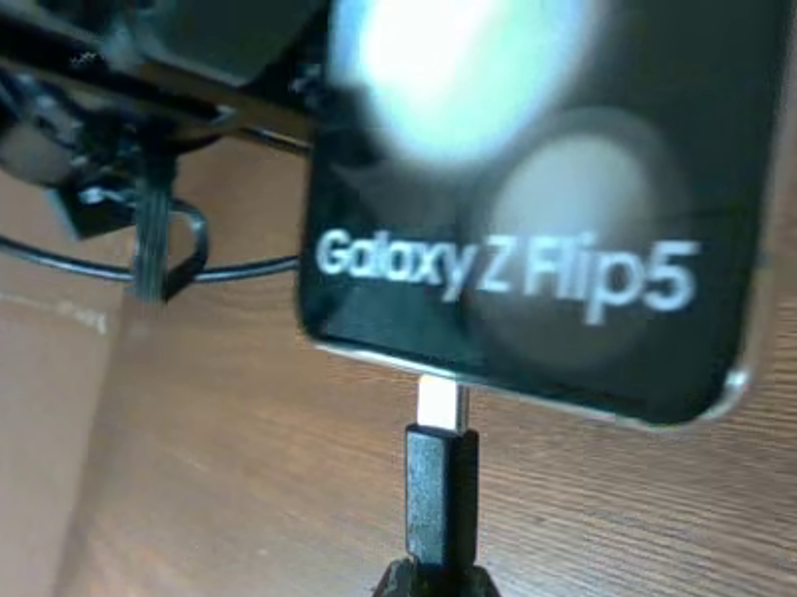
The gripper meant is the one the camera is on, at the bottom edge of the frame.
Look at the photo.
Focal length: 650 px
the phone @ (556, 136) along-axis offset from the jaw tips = 0.7 centimetres
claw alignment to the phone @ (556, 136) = right by 1.2 centimetres, then up by 6.3 centimetres
